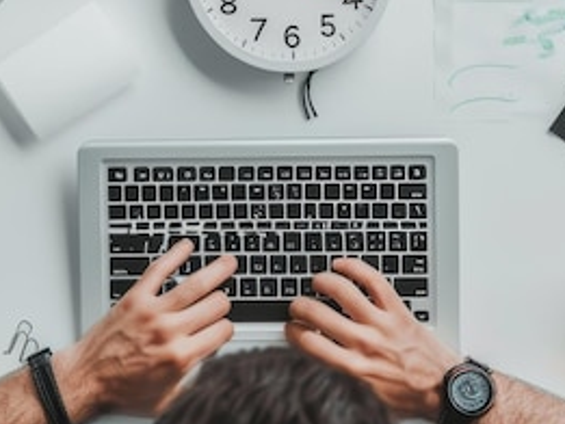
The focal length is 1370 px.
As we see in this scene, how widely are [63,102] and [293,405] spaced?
1.75 feet

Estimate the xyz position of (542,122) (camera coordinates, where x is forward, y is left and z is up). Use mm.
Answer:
(1463, -279, 96)

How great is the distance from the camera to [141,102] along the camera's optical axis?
4.81 feet

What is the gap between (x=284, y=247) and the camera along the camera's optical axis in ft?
4.70

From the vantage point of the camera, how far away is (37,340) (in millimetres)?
1466

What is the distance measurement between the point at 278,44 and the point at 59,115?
0.24 meters

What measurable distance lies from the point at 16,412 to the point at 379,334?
1.26ft

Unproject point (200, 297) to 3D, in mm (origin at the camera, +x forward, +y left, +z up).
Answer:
(1414, 85, -88)

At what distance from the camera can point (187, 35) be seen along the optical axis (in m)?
1.46

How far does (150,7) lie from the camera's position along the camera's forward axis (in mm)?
1462

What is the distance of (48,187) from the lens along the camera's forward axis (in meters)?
1.46

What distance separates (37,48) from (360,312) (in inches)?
17.3

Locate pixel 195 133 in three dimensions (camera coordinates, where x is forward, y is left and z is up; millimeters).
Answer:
(1467, 93, 85)

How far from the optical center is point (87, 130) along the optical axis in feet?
4.80

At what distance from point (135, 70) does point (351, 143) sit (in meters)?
0.25

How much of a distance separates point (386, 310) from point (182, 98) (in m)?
0.31

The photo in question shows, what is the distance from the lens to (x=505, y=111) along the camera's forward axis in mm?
1462

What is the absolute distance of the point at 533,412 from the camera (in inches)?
56.0
